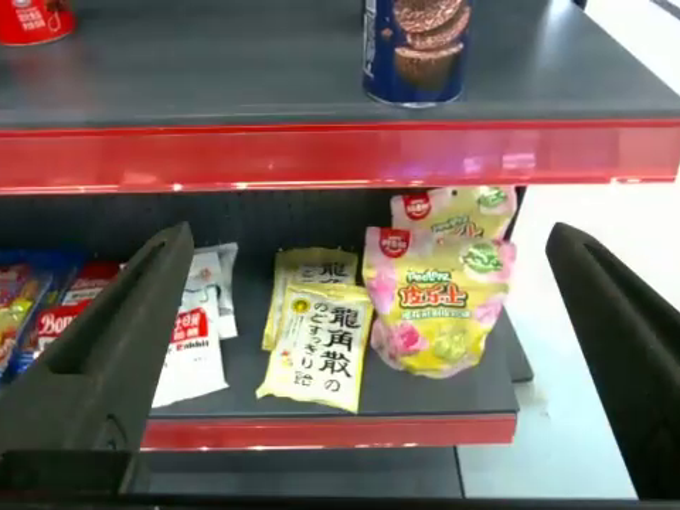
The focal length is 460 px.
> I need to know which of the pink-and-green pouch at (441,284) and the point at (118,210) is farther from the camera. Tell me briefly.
The point at (118,210) is deeper.
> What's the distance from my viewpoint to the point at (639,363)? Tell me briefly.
The camera is 8.6 centimeters from the point at (639,363).
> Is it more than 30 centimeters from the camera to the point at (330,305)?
Yes
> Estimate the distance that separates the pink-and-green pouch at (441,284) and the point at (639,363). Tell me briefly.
Straight line: 46.8 centimeters.
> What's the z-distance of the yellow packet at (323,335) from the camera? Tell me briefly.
I'd estimate 64.8 centimeters.
